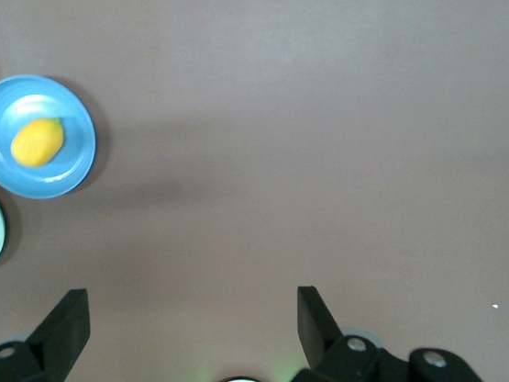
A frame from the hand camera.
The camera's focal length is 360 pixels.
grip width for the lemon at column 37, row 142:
6.1 cm
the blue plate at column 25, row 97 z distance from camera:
57.4 cm
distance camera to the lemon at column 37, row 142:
53.4 cm
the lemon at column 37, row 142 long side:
8.8 cm
